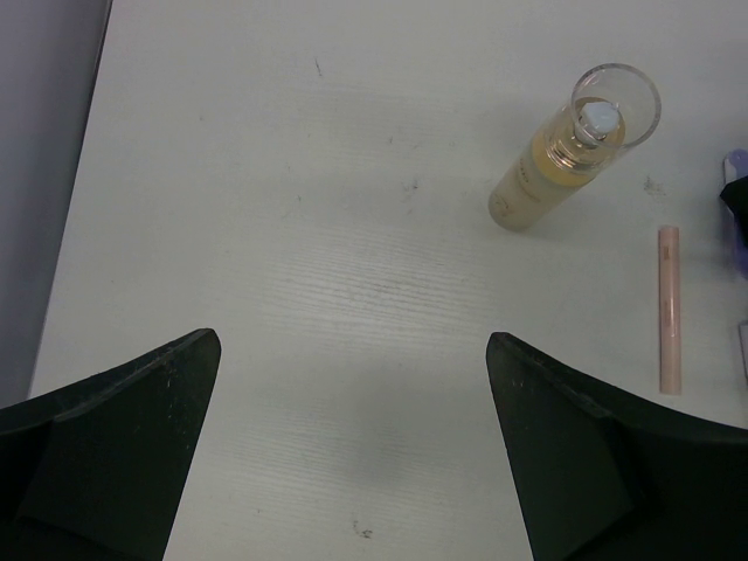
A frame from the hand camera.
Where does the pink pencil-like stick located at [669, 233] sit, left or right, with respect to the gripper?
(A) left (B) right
B

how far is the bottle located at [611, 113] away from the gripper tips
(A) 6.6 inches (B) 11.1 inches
A

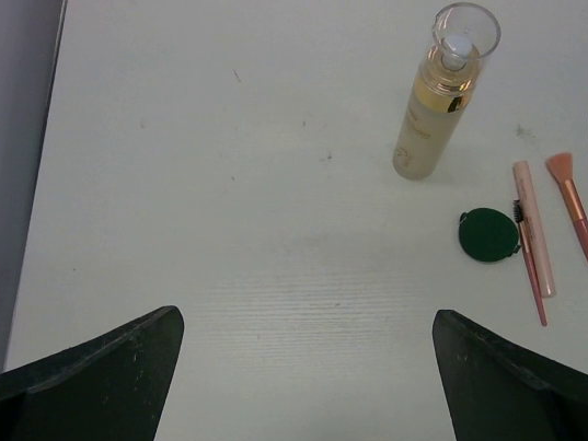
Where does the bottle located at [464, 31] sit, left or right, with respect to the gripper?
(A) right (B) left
A

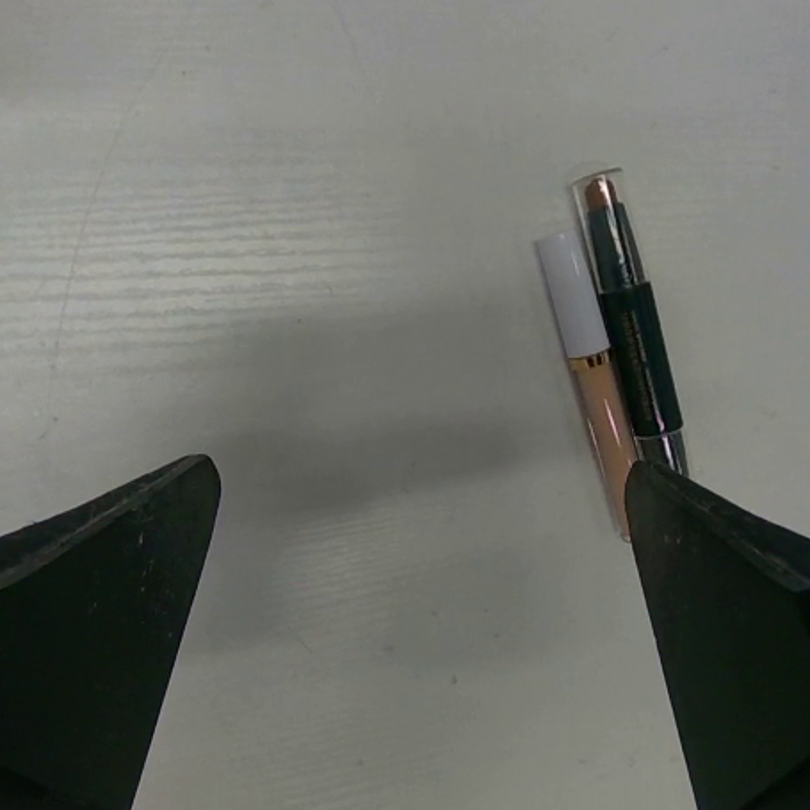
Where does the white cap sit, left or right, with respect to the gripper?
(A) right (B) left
A

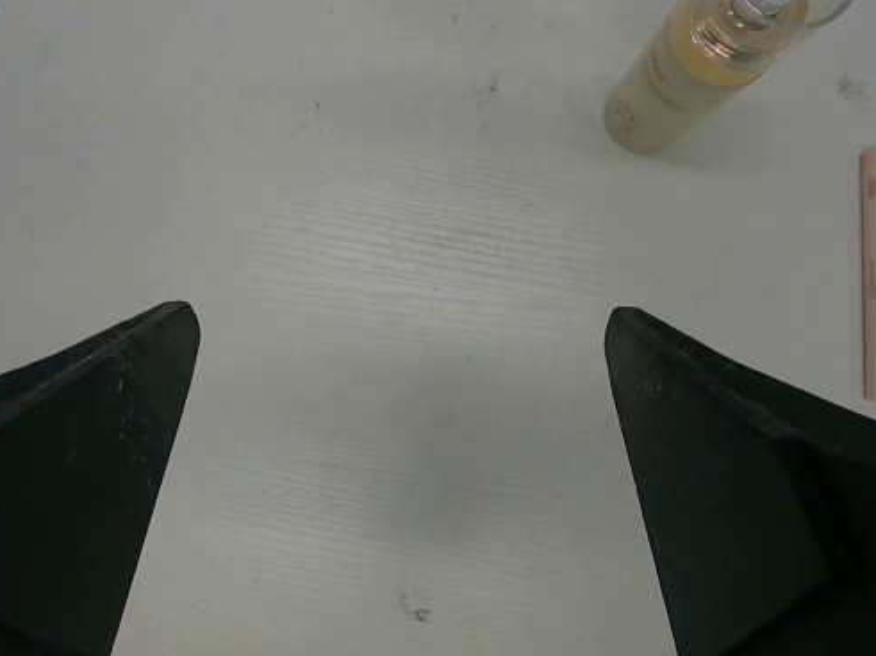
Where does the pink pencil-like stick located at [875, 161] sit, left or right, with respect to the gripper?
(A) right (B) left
A

